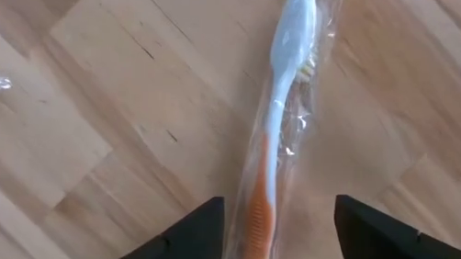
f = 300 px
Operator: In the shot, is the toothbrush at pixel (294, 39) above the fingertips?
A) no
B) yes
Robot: B)
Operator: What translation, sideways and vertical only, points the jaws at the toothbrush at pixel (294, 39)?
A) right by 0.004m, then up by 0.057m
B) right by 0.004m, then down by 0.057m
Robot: A)
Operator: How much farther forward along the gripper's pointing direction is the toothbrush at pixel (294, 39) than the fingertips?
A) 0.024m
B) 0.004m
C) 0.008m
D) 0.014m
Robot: A)
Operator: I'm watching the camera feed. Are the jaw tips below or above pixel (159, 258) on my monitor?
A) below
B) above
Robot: B)
